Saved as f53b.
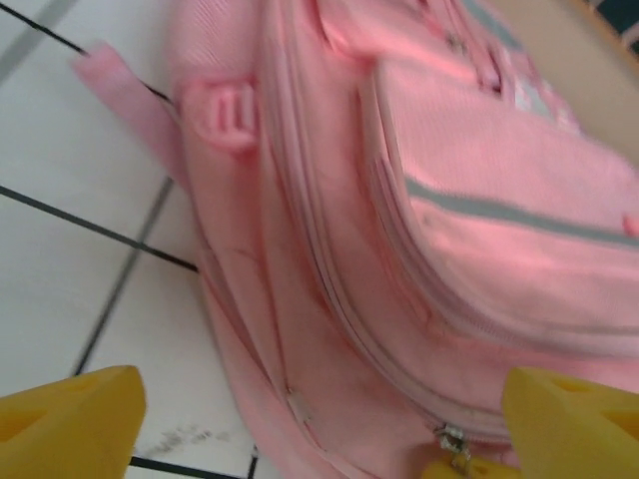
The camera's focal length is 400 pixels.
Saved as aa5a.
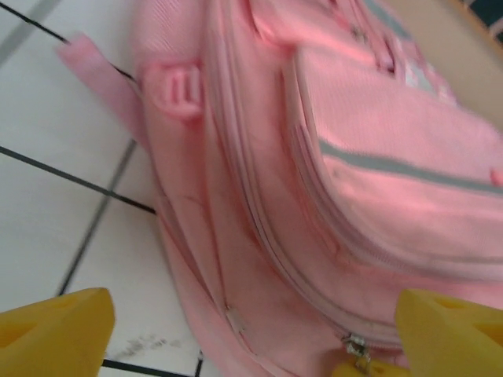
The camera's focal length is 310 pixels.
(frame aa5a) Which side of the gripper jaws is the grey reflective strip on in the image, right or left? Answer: Right
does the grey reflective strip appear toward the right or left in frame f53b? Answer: Right
